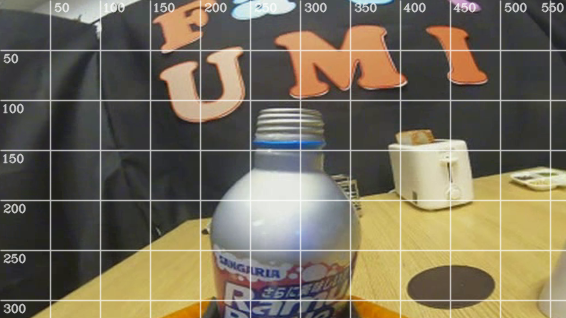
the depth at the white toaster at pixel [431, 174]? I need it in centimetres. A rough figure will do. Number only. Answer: 55
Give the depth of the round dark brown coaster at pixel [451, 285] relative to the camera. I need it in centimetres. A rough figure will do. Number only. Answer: 26
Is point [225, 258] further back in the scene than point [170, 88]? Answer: no
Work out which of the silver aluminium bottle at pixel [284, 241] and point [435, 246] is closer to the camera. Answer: silver aluminium bottle at pixel [284, 241]
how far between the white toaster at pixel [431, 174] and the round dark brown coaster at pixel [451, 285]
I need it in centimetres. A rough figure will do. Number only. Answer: 33
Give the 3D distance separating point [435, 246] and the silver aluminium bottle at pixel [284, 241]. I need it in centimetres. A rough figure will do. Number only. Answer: 39
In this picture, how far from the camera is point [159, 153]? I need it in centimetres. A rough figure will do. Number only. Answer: 113
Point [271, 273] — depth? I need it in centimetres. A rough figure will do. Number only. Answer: 10
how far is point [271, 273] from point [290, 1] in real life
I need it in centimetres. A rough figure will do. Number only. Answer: 112
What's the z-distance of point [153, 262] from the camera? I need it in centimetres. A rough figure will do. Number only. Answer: 57
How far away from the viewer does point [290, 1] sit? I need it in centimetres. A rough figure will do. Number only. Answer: 94
